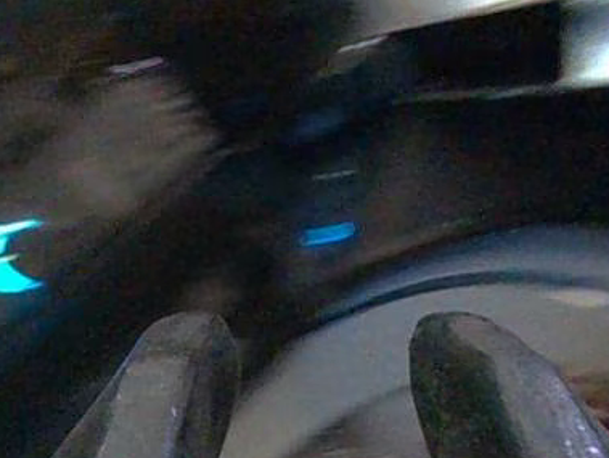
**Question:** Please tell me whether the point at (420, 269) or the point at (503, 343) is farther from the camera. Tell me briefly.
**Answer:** The point at (420, 269) is the farther one.

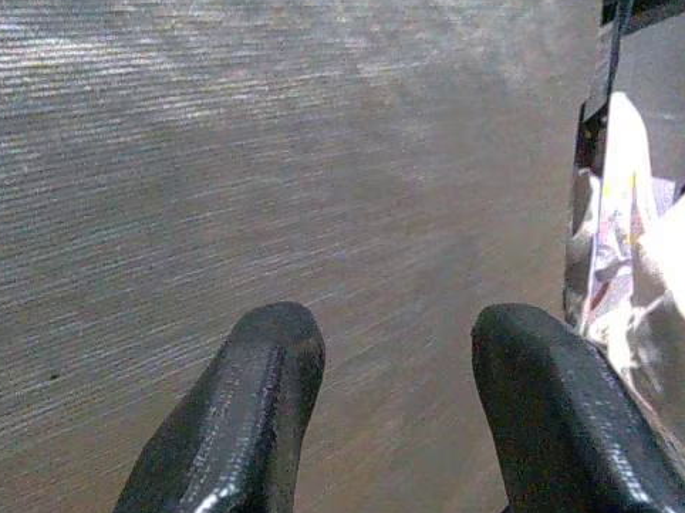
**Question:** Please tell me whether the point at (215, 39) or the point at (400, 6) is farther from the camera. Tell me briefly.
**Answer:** The point at (400, 6) is the farther one.

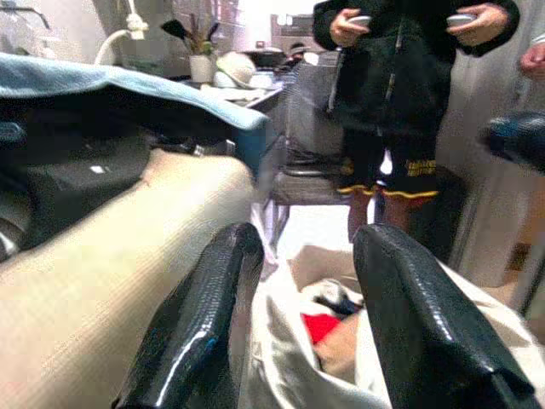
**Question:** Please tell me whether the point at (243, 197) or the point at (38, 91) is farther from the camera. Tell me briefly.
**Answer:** The point at (38, 91) is the farther one.

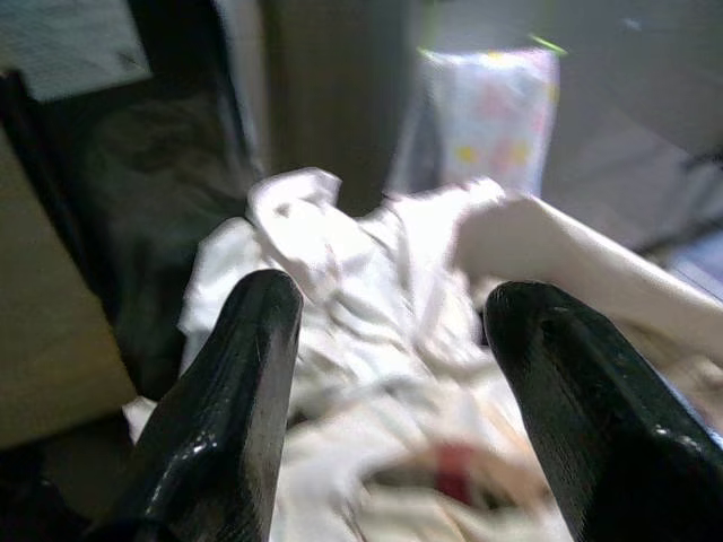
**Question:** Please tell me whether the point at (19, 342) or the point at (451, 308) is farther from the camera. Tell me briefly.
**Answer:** The point at (451, 308) is the farther one.

